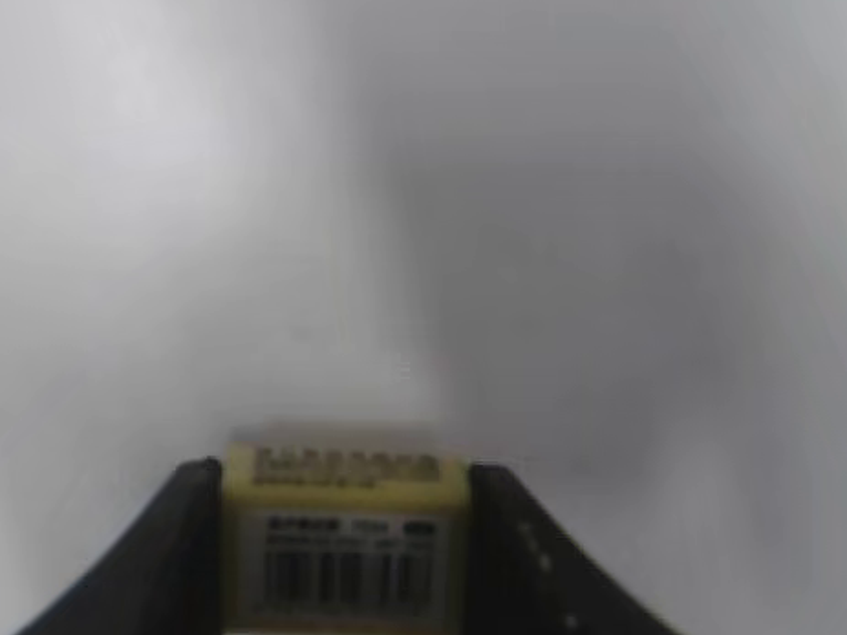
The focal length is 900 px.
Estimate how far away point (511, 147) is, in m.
0.124
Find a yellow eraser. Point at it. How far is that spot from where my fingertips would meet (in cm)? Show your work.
Where the fingertips would meet: at (342, 554), depth ≈ 12.0 cm
Yellow eraser: at (346, 549), depth ≈ 10.9 cm
Ahead = object depth - fingertip depth = 10.9 - 12.0 = -1.1 cm
Right of the fingertips ≈ 0.0 cm
Down from the fingertips ≈ -0.4 cm
Distance = √(ahead² + right² + down²) = √((-1.1)² + 0.0² + (-0.4)²) = 1.2 cm
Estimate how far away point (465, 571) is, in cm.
11.1
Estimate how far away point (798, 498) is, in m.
0.139
